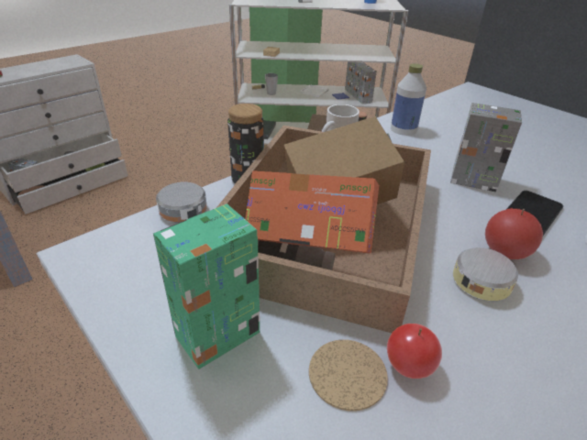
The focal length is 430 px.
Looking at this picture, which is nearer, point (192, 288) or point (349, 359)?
point (192, 288)

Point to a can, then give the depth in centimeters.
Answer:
(485, 274), 61.2 centimeters

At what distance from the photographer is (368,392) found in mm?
495

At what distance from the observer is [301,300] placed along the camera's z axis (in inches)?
23.09

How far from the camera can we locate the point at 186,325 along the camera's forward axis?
0.483 meters

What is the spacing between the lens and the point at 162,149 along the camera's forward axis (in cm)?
272.8

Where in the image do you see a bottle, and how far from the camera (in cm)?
(409,102), 99.5 cm

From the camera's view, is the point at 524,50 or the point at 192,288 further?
the point at 524,50

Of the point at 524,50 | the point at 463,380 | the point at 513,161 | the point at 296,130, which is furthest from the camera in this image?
the point at 524,50

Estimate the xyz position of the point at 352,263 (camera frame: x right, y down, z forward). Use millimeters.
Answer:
(92, 68, 670)

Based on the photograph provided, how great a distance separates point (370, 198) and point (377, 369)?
211 millimetres

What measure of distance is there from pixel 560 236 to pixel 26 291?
6.105 feet

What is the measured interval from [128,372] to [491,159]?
0.712m

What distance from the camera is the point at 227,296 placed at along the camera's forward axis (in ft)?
1.582

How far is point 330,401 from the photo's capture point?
48.5 centimetres

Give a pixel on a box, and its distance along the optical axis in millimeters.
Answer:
(485, 146), 808 millimeters

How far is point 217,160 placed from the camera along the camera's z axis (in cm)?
263.6

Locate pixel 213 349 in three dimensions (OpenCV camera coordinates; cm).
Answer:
(-9.6, 15.5, 51.5)

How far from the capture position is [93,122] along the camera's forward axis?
7.531 ft

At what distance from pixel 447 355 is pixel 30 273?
183.2cm
